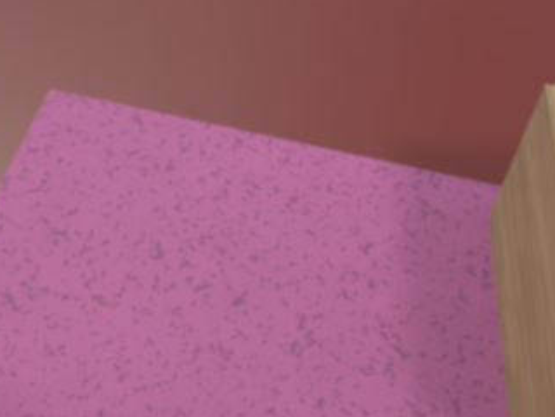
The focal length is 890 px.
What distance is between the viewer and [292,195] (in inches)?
11.71

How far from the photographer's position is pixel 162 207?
29.2cm

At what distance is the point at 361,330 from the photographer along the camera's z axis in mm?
271

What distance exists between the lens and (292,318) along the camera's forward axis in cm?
27.2

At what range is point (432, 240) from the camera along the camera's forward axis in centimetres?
29.0

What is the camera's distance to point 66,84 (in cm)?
32.1

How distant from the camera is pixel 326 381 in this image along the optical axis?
0.261 m

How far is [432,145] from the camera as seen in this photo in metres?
0.313

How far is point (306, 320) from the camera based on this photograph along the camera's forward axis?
0.272 meters
